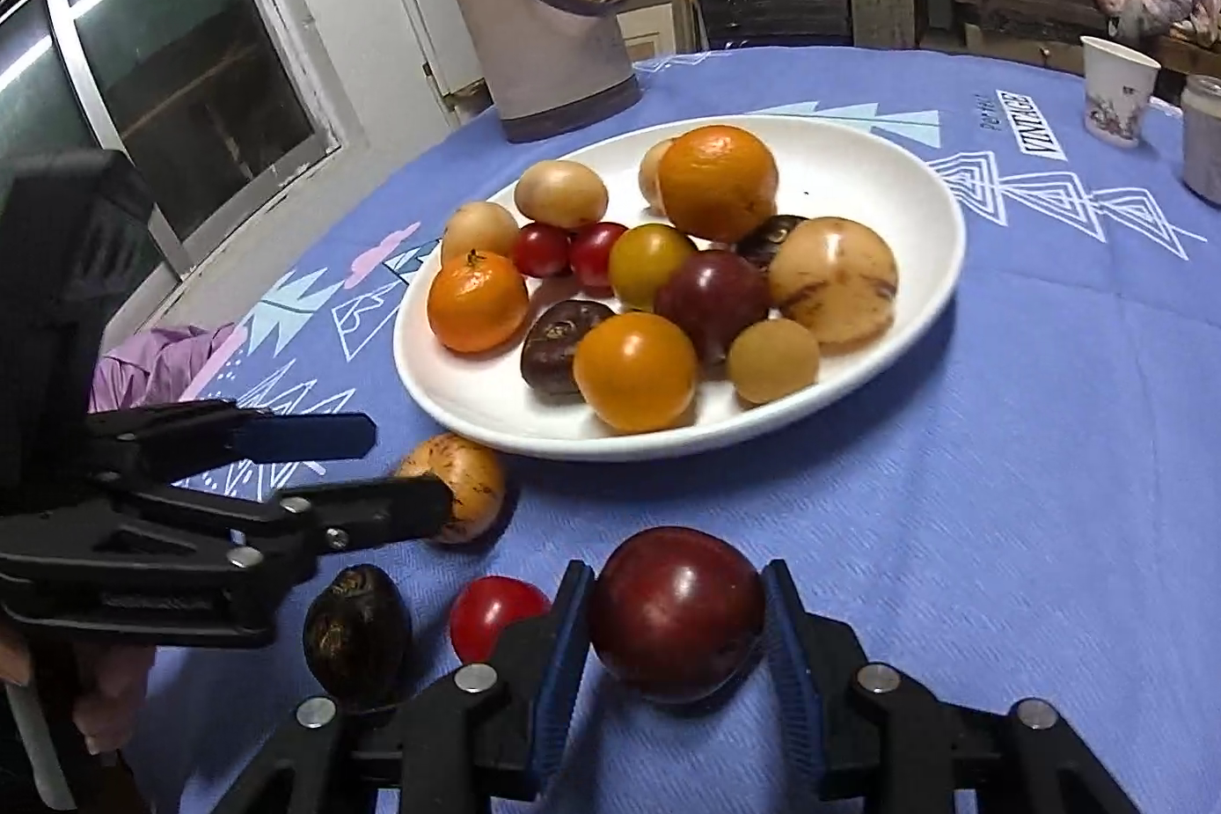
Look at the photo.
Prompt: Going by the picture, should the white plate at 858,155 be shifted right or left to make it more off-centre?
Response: Right

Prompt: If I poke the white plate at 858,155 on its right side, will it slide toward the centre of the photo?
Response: Yes

